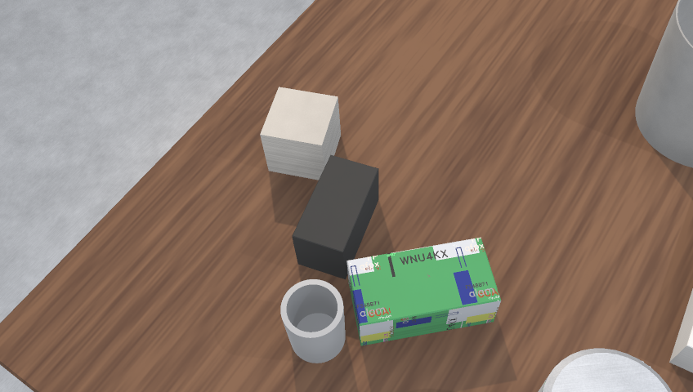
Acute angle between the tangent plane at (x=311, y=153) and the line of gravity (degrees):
0°
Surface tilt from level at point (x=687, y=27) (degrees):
88°
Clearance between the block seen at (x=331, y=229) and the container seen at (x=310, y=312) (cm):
3 cm
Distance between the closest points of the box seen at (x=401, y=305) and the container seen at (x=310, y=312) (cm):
1 cm
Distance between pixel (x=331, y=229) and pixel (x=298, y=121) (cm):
10 cm
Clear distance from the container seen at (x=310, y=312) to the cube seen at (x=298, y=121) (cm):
12 cm
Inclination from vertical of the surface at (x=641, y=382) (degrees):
90°
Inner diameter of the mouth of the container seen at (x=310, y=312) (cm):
3 cm
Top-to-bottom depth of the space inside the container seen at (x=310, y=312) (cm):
5 cm
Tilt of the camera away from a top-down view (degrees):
33°
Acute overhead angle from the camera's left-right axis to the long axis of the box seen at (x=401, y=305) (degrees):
10°
